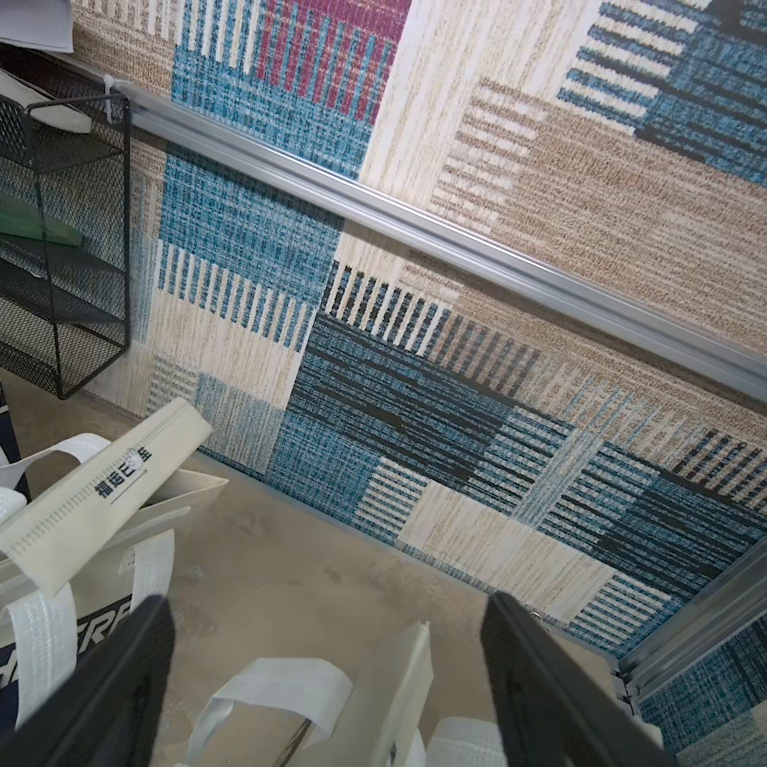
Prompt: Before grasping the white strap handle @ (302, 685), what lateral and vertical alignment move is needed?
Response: About 13 mm left and 127 mm down.

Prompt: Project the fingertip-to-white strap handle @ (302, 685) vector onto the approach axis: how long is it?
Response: 61 mm or so.

